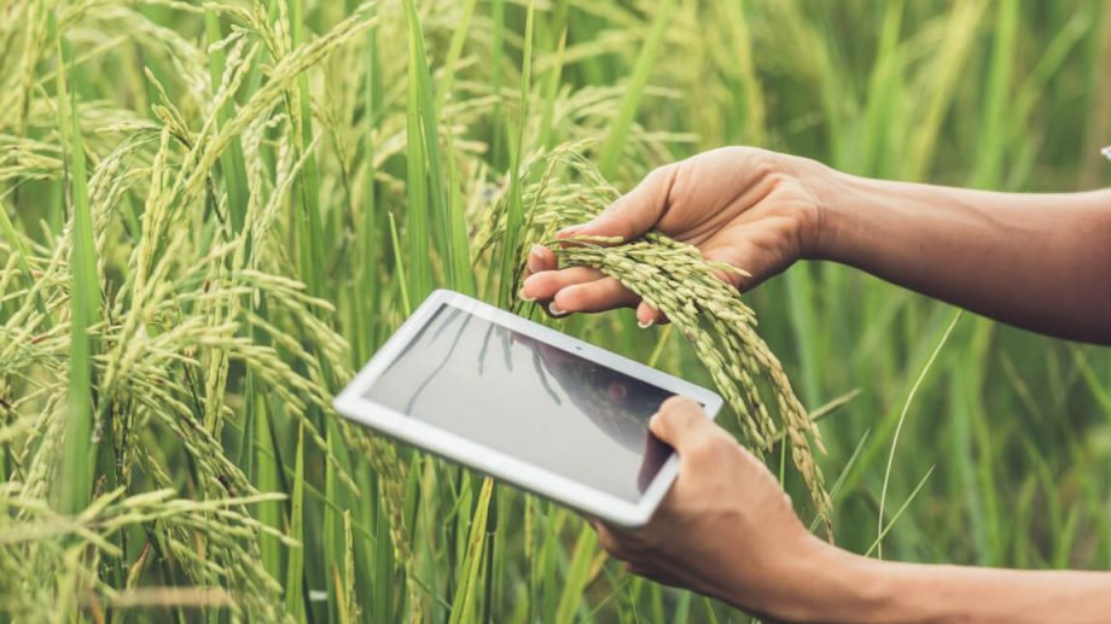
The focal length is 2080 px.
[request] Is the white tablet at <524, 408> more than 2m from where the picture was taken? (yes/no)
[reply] no
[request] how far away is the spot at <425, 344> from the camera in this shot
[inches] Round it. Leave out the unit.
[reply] 52
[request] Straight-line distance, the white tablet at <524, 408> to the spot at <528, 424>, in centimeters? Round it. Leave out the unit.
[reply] 2
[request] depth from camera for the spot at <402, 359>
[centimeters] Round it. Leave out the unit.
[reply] 130
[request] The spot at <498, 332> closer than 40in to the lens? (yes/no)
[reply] no
